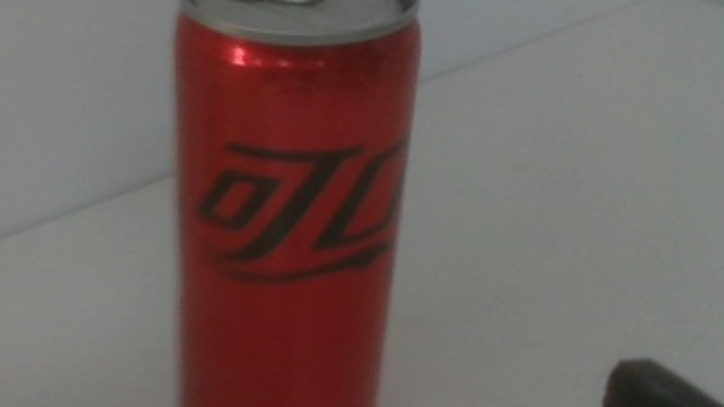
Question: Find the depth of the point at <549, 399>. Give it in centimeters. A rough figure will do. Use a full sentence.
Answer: The point at <549, 399> is at a depth of 35 cm.

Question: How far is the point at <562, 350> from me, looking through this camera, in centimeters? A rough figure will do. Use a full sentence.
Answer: From where the picture was taken, the point at <562, 350> is about 37 cm away.

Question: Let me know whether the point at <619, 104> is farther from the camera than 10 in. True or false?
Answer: true

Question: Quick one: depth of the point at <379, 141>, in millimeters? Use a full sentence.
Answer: From the viewpoint of this photo, the point at <379, 141> is 234 mm away.

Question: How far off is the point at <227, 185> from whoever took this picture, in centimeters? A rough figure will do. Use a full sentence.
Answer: The point at <227, 185> appears at a camera distance of 23 cm.

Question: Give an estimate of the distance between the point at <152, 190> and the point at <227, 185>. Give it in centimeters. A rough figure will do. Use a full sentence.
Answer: The straight-line distance between the point at <152, 190> and the point at <227, 185> is 23 cm.

